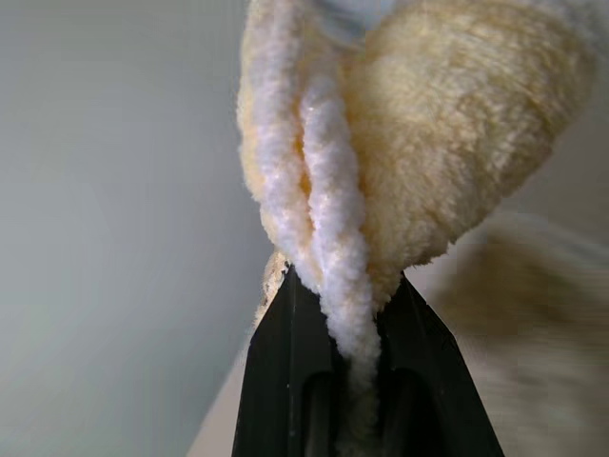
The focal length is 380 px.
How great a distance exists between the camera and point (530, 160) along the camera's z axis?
7.2 centimetres

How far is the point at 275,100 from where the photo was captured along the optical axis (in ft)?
0.21

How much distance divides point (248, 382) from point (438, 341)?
0.107 feet

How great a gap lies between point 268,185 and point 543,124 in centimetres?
5.3

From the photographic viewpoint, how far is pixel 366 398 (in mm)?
63

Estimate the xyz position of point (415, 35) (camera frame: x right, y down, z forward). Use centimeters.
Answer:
(2.4, -4.1, 8.0)

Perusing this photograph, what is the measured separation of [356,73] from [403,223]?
0.112 ft

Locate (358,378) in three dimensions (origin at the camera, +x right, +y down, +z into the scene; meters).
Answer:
(0.010, 0.026, 0.063)

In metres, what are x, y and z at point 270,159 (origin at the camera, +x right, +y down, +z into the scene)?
(-0.005, -0.012, 0.065)

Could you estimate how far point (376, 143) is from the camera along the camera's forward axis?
0.07 m

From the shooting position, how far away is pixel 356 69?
0.08m

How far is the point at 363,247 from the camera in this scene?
6.3 centimetres

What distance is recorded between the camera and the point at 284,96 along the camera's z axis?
2.59 inches

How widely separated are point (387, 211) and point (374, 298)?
15 mm

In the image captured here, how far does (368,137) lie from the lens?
7.1cm

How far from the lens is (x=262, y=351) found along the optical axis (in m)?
0.06

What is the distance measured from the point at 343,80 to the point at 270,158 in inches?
0.96

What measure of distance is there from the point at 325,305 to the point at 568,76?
63mm
